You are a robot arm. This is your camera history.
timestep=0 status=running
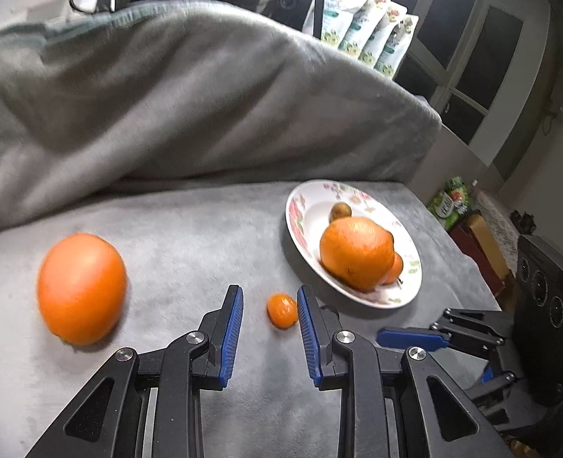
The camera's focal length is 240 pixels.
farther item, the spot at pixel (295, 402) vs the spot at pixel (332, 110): the spot at pixel (332, 110)
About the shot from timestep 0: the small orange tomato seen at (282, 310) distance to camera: 0.174 metres
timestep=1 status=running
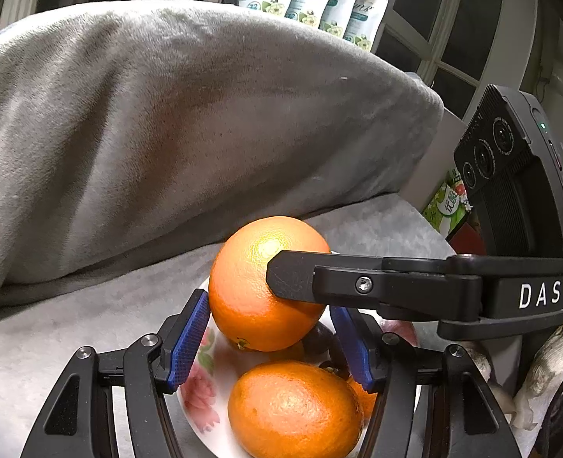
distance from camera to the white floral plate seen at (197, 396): 0.104 metres
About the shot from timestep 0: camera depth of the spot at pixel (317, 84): 0.231 metres
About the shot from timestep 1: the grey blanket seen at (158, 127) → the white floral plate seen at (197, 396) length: 0.150 metres
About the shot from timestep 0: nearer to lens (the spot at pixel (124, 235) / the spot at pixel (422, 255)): the spot at pixel (124, 235)
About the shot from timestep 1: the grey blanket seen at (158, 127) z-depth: 0.107 metres
